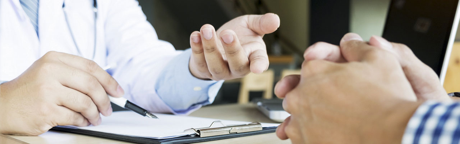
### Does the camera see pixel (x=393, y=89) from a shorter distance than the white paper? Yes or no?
Yes.

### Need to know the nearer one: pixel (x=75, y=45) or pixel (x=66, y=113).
pixel (x=66, y=113)

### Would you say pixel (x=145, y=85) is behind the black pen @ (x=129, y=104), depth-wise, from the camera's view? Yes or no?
Yes.

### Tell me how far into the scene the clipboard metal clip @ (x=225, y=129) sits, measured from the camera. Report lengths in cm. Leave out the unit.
59

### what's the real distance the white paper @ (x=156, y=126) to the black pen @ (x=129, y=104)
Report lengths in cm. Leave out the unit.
6

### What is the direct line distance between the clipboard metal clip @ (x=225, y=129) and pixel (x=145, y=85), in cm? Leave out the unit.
36

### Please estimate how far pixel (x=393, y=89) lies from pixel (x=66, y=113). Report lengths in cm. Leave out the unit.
44

